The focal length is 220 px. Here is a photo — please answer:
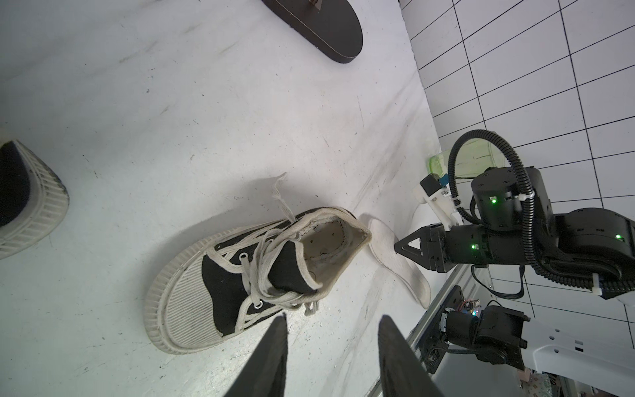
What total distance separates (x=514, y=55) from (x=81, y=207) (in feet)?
2.443

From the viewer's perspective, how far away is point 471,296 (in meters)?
0.589

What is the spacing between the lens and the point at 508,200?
25.7 centimetres

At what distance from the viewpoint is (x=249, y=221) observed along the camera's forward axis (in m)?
0.272

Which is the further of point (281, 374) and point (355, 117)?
point (355, 117)

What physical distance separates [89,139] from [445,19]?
72.7cm

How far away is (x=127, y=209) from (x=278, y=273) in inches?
5.95

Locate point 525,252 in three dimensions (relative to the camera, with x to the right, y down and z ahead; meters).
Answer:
(0.235, 0.060, 0.262)

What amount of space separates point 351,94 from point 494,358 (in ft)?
1.655

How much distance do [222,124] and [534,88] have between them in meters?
0.620

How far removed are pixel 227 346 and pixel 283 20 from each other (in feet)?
1.367

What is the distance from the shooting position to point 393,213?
1.456ft

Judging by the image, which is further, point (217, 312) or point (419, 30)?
point (419, 30)

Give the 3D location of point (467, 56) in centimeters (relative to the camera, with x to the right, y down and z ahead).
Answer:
(34.8, -32.7, 54.6)

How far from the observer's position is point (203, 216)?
243 mm

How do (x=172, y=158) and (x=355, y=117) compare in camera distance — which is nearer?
(x=172, y=158)

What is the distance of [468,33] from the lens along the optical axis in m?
0.532

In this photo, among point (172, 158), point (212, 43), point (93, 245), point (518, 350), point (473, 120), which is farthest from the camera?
point (473, 120)

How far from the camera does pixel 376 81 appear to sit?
46.4cm

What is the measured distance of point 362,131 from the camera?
419 millimetres

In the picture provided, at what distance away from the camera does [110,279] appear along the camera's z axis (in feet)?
0.640

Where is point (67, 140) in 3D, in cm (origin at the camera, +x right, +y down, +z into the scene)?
(-22.0, -4.6, 18.9)

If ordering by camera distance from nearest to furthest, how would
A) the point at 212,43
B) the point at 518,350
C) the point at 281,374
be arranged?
1. the point at 281,374
2. the point at 212,43
3. the point at 518,350
